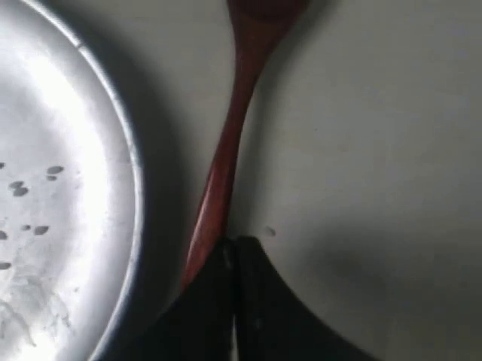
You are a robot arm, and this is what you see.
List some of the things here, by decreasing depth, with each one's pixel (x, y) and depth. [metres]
1. red wooden spoon: [258, 25]; 0.158 m
2. silver metal plate: [71, 204]; 0.151 m

